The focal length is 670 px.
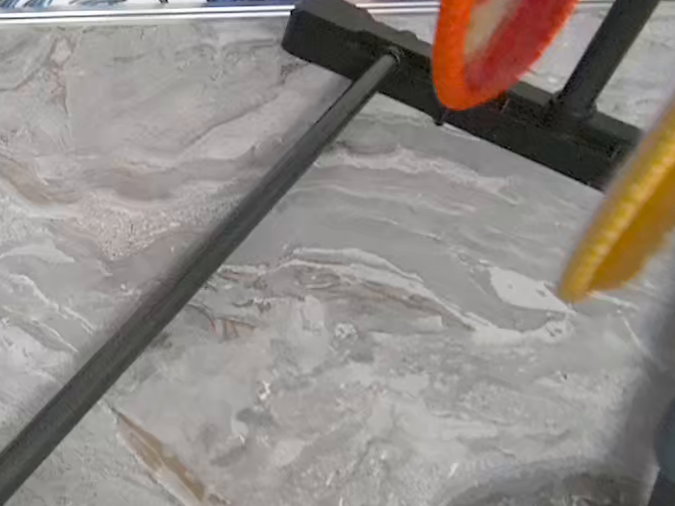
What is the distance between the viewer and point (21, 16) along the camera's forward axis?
416mm

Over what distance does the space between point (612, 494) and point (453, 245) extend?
0.121m

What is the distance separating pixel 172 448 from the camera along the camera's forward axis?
242 millimetres

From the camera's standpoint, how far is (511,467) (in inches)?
11.11

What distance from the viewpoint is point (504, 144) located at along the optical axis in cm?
41.9

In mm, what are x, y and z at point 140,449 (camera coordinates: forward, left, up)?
(237, 72, -68)

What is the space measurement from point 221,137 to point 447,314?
0.471 ft

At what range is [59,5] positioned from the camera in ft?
1.502

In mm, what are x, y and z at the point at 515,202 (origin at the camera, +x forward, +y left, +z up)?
(391, -80, 21)

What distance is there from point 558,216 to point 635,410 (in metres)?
0.105

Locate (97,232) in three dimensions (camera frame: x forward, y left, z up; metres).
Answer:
(0.303, 0.111, 0.011)

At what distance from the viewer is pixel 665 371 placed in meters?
0.337

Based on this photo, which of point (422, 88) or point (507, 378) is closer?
point (507, 378)

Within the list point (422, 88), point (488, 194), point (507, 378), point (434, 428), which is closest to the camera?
point (434, 428)

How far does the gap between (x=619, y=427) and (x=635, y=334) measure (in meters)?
0.051

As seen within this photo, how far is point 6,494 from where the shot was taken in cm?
19.7

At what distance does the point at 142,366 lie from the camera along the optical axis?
0.858 feet

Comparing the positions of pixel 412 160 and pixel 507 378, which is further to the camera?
pixel 412 160

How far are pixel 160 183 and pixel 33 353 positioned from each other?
0.381ft

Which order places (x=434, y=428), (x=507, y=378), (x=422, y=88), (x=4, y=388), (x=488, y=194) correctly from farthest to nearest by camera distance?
(x=422, y=88) → (x=488, y=194) → (x=507, y=378) → (x=434, y=428) → (x=4, y=388)

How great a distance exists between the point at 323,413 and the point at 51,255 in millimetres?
136

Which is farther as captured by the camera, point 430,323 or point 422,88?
point 422,88

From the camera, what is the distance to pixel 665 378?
33.4 cm
